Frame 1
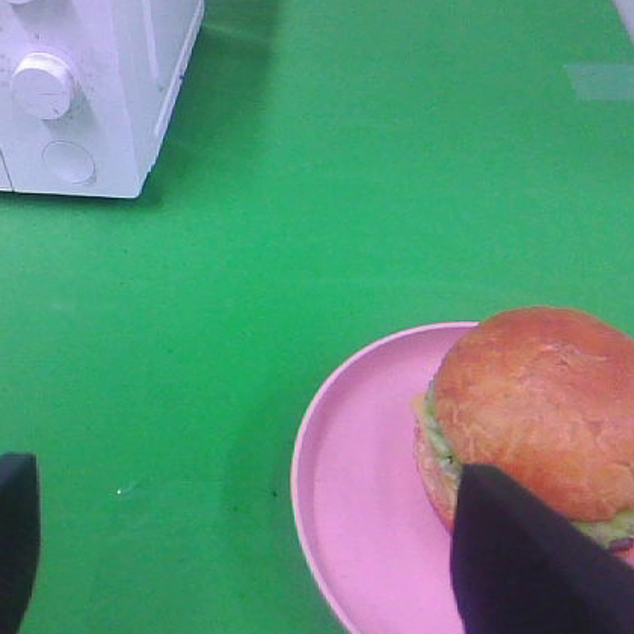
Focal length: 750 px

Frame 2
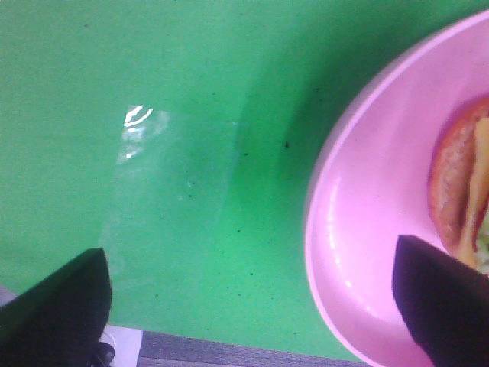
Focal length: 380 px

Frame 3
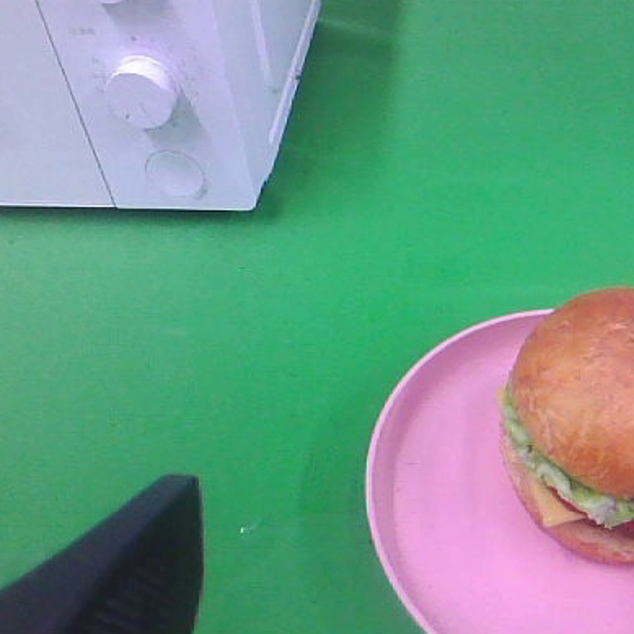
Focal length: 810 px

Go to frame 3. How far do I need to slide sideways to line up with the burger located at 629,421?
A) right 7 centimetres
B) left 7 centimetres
A)

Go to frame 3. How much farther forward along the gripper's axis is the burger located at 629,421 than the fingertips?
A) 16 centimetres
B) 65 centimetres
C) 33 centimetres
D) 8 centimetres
A)

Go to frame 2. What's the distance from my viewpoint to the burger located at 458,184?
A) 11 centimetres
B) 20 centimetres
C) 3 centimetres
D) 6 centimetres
B)

